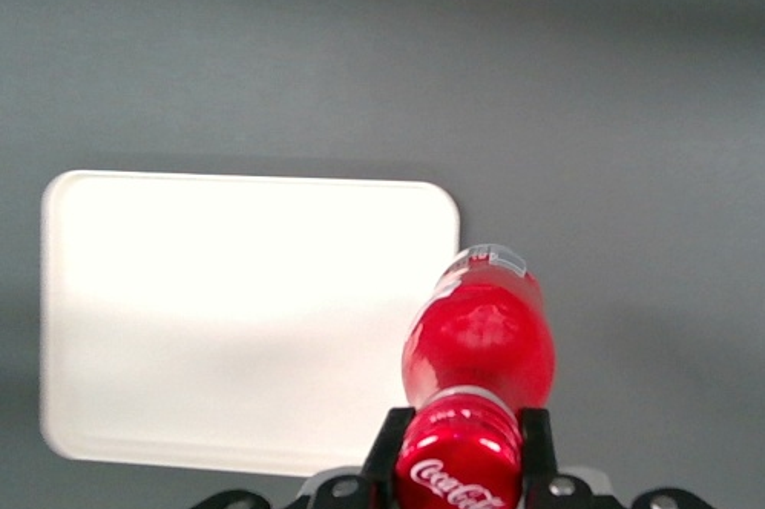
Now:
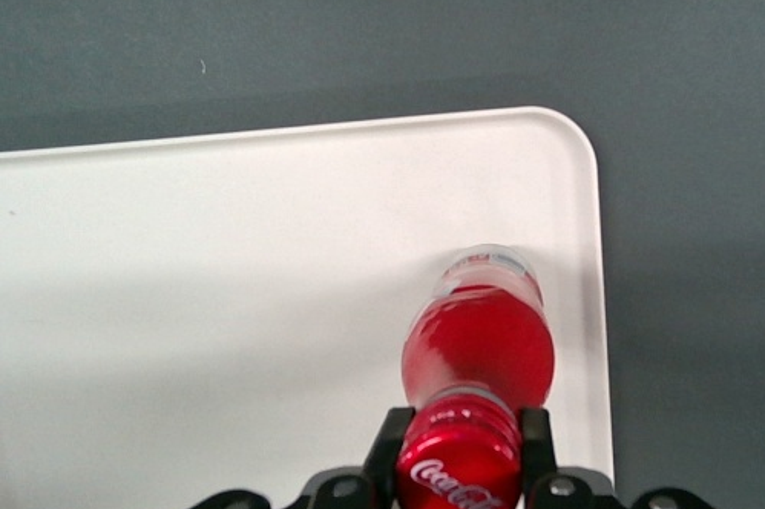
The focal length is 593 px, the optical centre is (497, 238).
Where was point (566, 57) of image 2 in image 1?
[430, 162]
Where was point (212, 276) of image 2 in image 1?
[199, 267]
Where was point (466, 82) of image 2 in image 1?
[369, 169]
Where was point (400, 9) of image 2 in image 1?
[336, 123]
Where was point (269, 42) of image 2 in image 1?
[257, 131]
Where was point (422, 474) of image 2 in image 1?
moved
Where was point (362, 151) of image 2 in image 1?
[301, 202]
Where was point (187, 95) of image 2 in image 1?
[205, 156]
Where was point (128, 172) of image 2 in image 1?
[162, 196]
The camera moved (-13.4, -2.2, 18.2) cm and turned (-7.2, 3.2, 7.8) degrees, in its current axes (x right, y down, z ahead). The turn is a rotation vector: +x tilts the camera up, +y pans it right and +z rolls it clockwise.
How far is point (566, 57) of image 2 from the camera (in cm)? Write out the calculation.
Match in image 1: (430, 162)
Lens distortion: small
With the camera's turn undone = (430, 162) rotated by (7.2, -3.2, -7.8) degrees = (379, 96)
Disparity in x = 379 - 566 = -187 px
Pixels from centre = 379 - 497 = -118 px
Depth = (focal length * move right - pixels from centre * move ahead) / disparity = (593 * (-13.4) - (-118) * 18.2) / (-187) = (-7946.2 - (-2147.6)) / (-187) = -5798.6 / (-187) = 31.0 cm
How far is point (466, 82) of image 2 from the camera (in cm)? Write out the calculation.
Match in image 1: (369, 169)
Lens distortion: small
With the camera's turn undone = (369, 169) rotated by (7.2, -3.2, -7.8) degrees = (317, 112)
Disparity in x = 317 - 466 = -149 px
Pixels from centre = 317 - 497 = -180 px
Depth = (focal length * move right - pixels from centre * move ahead) / disparity = (593 * (-13.4) - (-180) * 18.2) / (-149) = (-7946.2 - (-3276)) / (-149) = -4670.2 / (-149) = 31.3 cm
